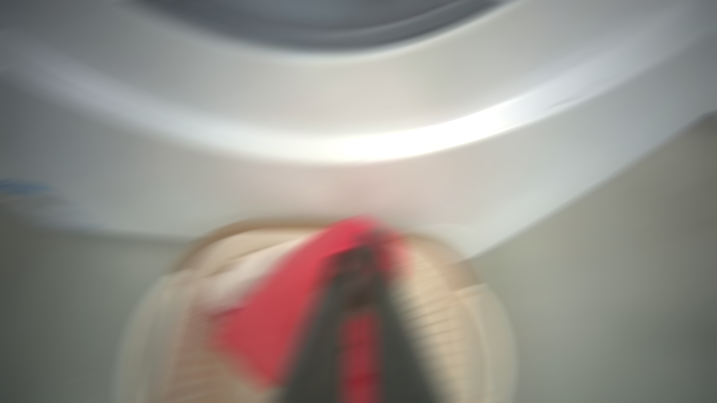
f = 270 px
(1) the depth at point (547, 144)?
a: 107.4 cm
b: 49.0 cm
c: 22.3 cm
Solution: c
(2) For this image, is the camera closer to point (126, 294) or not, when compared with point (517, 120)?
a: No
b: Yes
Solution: a
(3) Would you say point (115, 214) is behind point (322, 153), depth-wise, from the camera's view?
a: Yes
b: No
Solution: a
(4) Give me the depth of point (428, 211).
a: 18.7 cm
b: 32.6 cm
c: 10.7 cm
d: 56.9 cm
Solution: b
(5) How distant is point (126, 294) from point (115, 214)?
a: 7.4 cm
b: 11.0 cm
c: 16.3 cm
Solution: b
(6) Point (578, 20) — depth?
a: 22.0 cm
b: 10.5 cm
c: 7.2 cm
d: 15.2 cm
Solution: d
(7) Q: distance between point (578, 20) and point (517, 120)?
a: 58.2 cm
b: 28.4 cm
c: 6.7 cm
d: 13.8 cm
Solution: c
